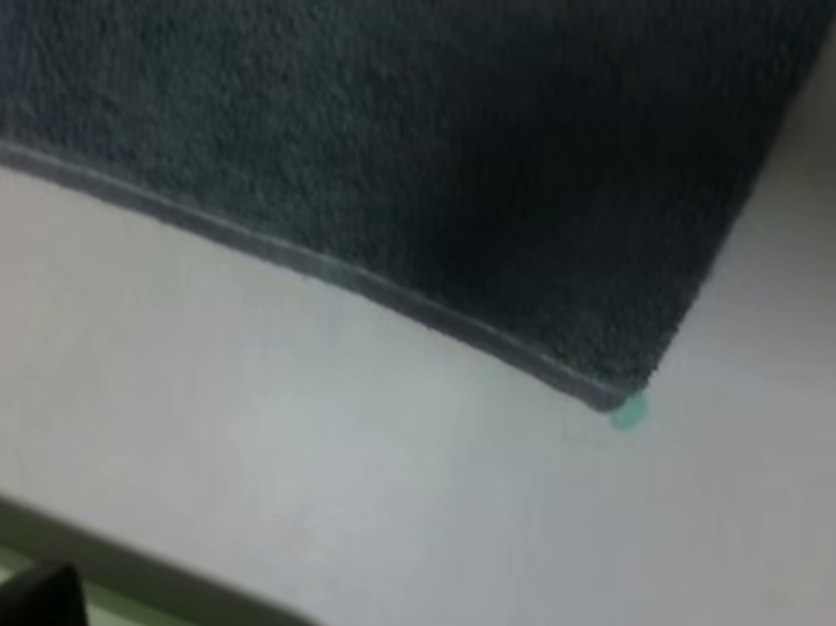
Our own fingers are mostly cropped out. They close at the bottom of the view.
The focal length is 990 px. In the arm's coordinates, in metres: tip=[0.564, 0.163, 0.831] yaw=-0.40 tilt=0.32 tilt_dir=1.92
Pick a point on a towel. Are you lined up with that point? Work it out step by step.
Towel: at (418, 133)
Where the gripper would land: (566, 454)
Offset right in the image ≈ -0.030 m
Offset up in the image ≈ 0.066 m
Image right, in the arm's axes = (cos(yaw), sin(yaw)) = (cos(-0.40), sin(-0.40)) = (0.921, -0.389)
Image up, in the arm's axes = (-sin(yaw), cos(yaw)) = (0.389, 0.921)
Move = offset right · image right + offset up · image up = -0.030 · (0.921, -0.389) + 0.066 · (0.389, 0.921) = (-0.002, 0.072) m
New position = tip + move = (0.564, 0.163) + (-0.002, 0.072) = (0.562, 0.235) m
Length of the move = √((-0.002)² + 0.072²) = 0.072 m
Lined up (within 0.02 m)? 0.072 ≥ 0.02, so no
